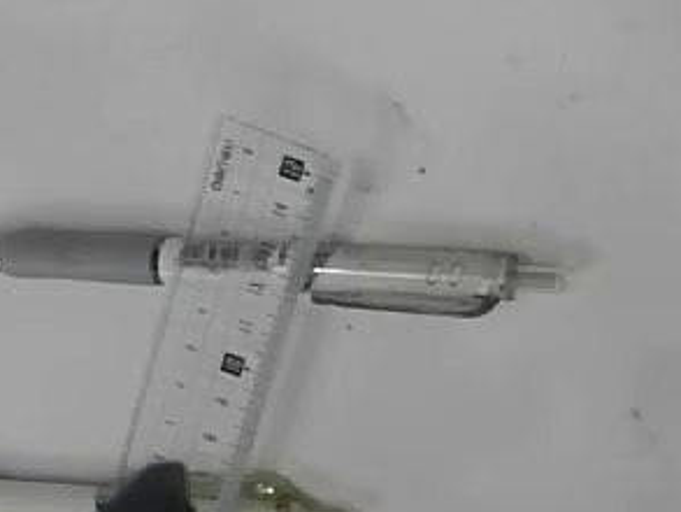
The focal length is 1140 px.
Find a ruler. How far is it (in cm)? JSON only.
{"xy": [268, 185], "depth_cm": 26.8}
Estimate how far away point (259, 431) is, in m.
0.285
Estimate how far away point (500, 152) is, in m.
0.258
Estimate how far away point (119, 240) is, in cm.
27.2
